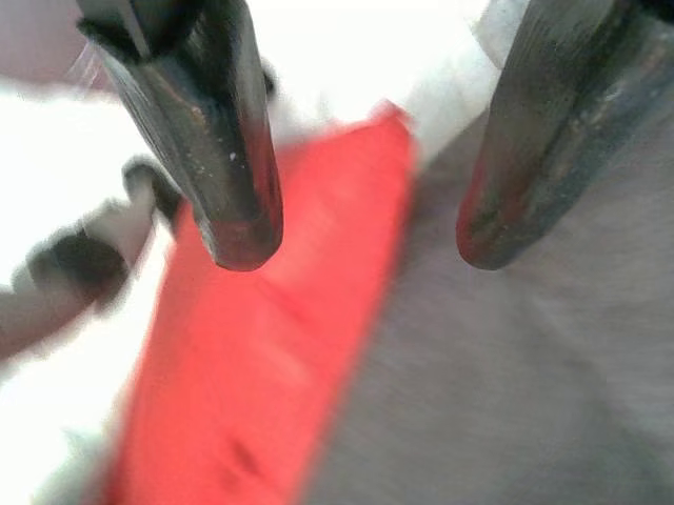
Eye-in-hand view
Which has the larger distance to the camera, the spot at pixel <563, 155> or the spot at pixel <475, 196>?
spot at pixel <475, 196>
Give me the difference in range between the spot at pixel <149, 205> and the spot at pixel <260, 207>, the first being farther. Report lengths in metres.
0.467
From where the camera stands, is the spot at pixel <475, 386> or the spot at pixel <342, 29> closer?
spot at pixel <475, 386>
